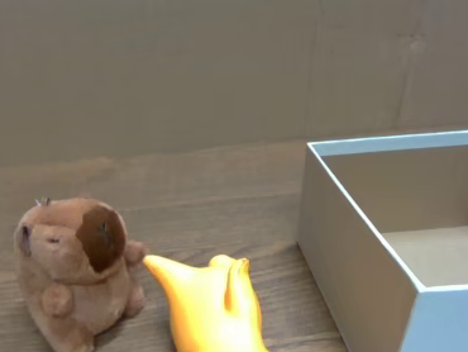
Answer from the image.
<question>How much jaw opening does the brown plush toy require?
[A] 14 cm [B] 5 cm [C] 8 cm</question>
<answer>C</answer>
